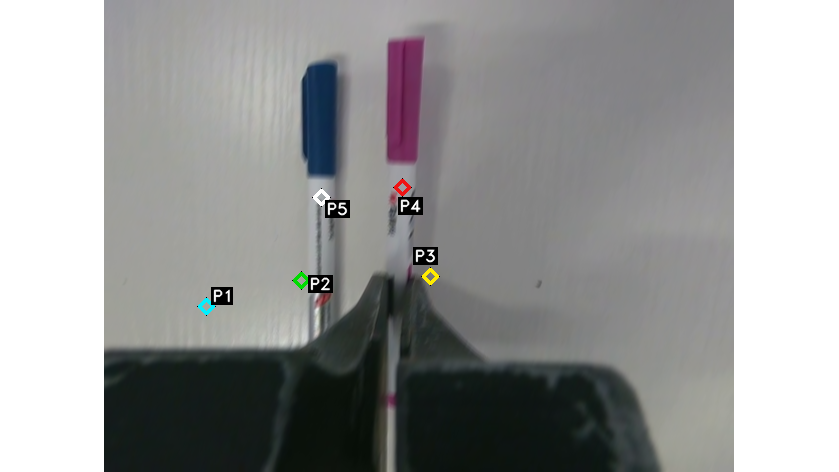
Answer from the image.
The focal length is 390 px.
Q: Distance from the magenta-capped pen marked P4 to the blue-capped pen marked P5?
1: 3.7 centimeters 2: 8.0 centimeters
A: 1
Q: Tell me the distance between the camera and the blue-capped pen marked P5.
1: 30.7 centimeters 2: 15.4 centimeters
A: 2
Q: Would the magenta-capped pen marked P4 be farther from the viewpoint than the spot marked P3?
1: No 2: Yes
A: 1
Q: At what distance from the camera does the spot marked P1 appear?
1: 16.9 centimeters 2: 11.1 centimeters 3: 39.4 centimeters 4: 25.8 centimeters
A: 1
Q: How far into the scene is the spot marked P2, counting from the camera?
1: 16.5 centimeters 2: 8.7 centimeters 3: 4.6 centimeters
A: 1
